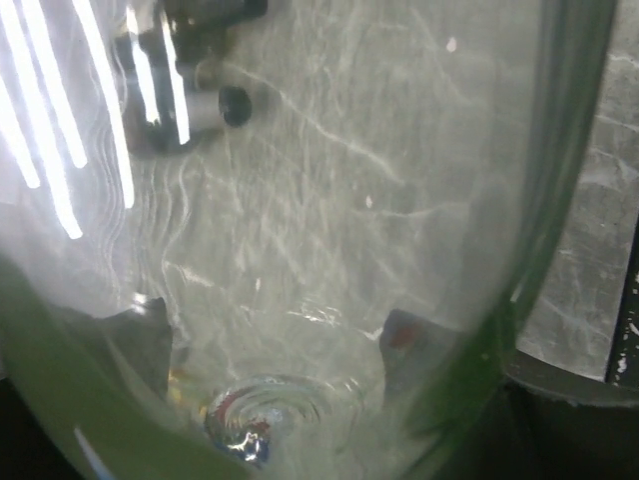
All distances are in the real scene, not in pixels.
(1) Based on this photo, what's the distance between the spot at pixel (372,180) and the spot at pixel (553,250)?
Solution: 0.100 m
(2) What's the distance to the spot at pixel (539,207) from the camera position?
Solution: 0.225 m
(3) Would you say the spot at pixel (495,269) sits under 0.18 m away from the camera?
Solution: nope
